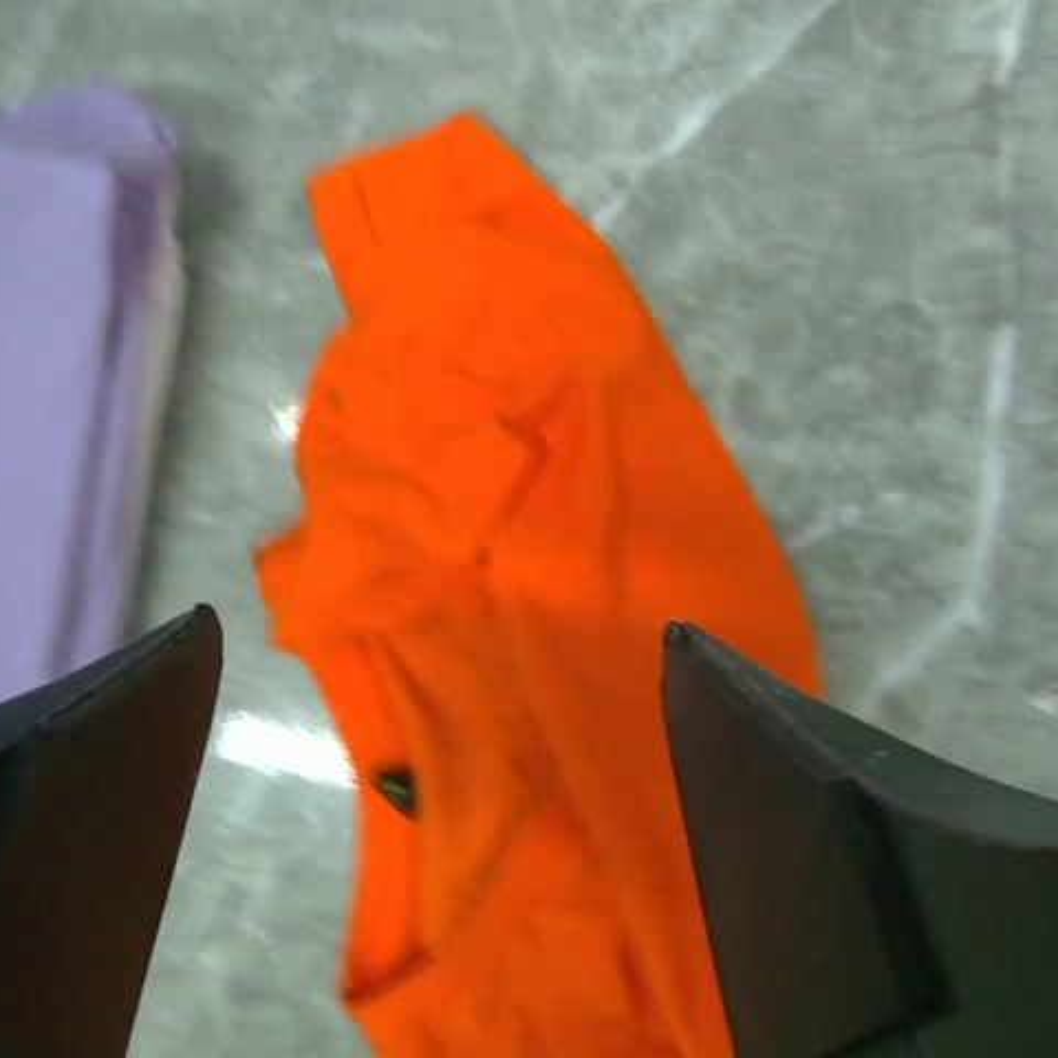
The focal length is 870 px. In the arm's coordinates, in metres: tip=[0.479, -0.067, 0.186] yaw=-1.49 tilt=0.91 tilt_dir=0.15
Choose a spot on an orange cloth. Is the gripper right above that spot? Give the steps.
Orange cloth: at (527, 497)
Going straight down, the gripper lands at: (491, 599)
Error right in the picture ≈ 0.011 m
Error up in the picture ≈ 0.034 m
Picture right, in the arm's axes = (cos(yaw), sin(yaw)) = (cos(-1.49), sin(-1.49)) = (0.081, -0.997)
Picture up, in the arm's axes = (-sin(yaw), cos(yaw)) = (0.997, 0.081)
Move = error right * picture right + error up * picture up = 0.011 * (0.081, -0.997) + 0.034 * (0.997, 0.081) = (0.035, -0.008) m
Target = tip + move = (0.479, -0.067) + (0.035, -0.008) = (0.514, -0.075) m
Length of the move = sqrt(0.035^2 + (-0.008)^2) = 0.036 m
Lined up (within 0.02 m)? 0.036 >= 0.02, so no
